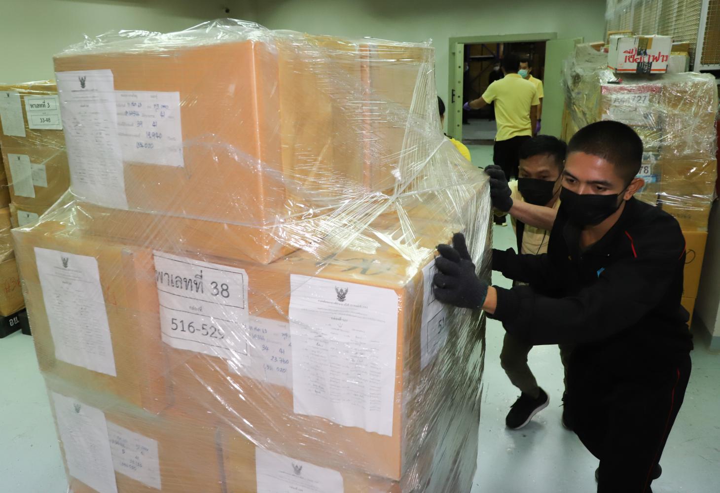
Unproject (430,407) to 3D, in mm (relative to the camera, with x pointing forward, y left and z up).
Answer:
(1015, -145, -333)

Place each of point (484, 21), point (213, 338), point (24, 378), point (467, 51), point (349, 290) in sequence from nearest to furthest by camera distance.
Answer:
point (349, 290) → point (213, 338) → point (24, 378) → point (484, 21) → point (467, 51)

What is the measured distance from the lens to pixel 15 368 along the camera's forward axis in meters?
2.53

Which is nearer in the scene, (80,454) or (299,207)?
(299,207)

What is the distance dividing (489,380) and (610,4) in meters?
5.84

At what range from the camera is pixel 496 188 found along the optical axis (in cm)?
153

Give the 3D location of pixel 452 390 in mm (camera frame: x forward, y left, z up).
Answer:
(1210, -228, -355)

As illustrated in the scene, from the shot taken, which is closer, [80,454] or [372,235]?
[372,235]

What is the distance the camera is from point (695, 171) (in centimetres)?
263

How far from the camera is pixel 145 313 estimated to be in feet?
3.42

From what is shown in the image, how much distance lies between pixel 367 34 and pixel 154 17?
10.5 feet

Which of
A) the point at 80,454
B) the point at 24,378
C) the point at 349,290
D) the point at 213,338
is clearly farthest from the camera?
the point at 24,378

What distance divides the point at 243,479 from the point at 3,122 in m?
2.47

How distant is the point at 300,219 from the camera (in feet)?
3.09

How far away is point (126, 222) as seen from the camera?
104cm

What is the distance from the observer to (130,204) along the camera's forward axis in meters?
1.02

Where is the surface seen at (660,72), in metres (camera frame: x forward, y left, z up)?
(2.82, -1.72, 1.00)

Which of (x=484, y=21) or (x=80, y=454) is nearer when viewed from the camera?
(x=80, y=454)

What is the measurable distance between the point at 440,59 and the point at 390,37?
964 mm

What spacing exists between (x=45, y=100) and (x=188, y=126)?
205cm

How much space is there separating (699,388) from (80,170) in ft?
8.94

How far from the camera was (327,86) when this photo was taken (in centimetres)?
96

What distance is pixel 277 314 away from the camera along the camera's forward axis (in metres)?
0.90
